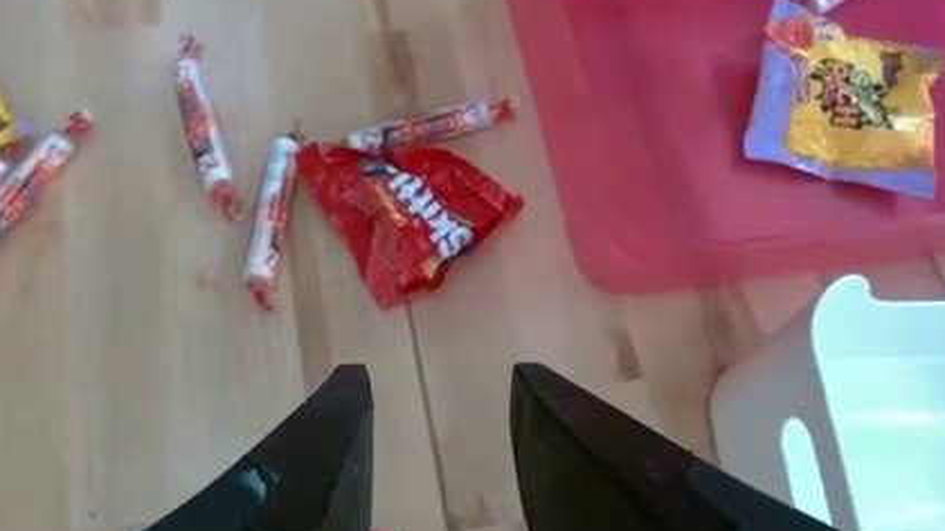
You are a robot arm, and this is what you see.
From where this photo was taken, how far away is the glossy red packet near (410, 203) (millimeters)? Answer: About 286 mm
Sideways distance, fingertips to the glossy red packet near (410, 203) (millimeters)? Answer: Left 3 mm
